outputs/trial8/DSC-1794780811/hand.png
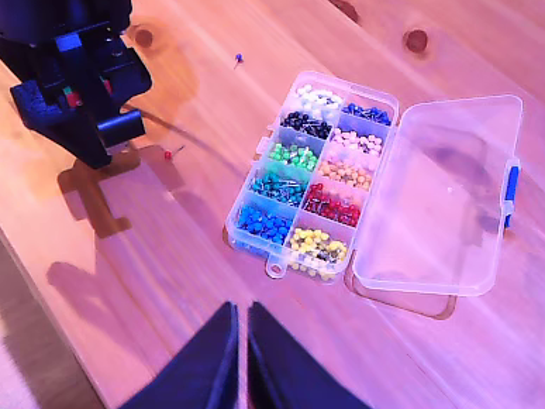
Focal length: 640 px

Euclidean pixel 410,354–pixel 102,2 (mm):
214
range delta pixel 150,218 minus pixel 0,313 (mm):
-789
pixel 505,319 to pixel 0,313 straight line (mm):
1013
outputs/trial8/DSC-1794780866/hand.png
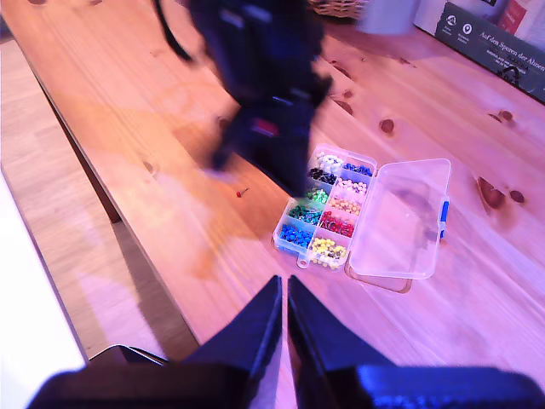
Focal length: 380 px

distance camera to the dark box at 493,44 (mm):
493
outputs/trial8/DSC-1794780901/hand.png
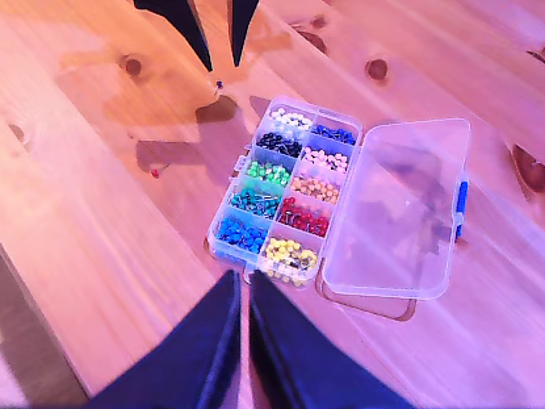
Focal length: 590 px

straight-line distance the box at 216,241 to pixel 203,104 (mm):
119
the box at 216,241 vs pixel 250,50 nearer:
box at 216,241
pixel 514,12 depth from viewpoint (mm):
515
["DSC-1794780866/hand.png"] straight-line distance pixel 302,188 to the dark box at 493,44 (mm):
390
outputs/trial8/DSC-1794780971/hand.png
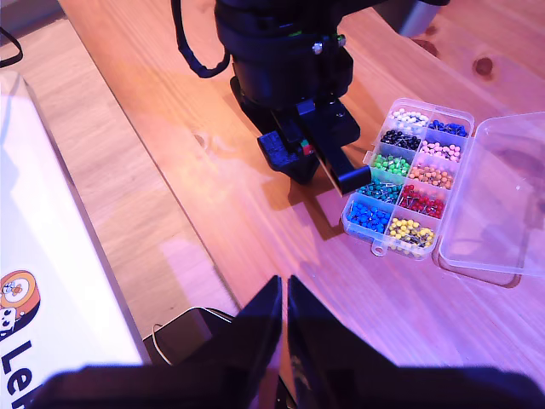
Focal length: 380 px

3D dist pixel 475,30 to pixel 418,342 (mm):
306
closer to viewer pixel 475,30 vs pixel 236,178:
pixel 236,178
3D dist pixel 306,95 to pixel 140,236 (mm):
1133
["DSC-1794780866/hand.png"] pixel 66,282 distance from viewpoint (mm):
1153
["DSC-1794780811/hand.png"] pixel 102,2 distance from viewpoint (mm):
268
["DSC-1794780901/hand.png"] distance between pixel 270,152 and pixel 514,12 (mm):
281
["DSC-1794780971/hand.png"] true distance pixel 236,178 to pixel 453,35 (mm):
253
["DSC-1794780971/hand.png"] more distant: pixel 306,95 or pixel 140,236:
pixel 140,236
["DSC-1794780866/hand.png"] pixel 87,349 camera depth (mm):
1042
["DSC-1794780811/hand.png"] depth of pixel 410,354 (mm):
310
